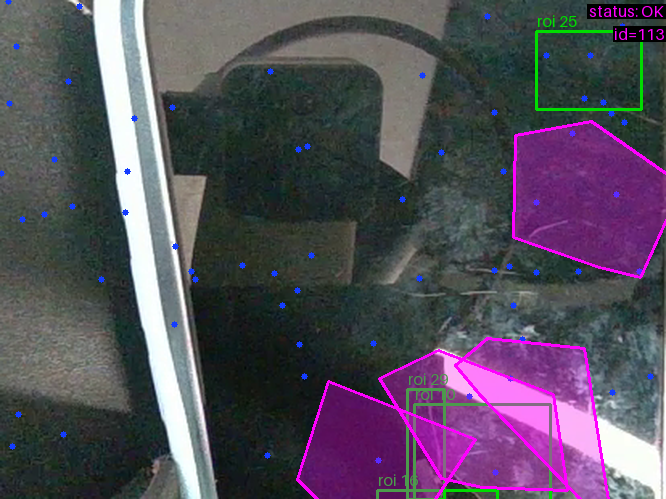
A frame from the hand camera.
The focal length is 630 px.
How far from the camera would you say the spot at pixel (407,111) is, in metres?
The camera is 0.101m from the spot at pixel (407,111).

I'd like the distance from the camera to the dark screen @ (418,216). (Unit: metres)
Its depth is about 0.101m.

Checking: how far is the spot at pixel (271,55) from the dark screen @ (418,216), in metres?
Around 0.033m.

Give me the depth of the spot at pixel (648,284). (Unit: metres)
It's roughly 0.105m from the lens.

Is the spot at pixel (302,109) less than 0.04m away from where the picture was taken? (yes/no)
No.

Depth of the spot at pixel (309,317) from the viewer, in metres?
Roughly 0.097m from the viewpoint.

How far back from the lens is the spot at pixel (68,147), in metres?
The camera is 0.087m from the spot at pixel (68,147).

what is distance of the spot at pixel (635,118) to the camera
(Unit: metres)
Somewhere near 0.111m.

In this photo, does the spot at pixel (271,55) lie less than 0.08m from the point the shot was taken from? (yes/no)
No.

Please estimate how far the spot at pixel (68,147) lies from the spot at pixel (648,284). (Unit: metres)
Straight line: 0.092m.

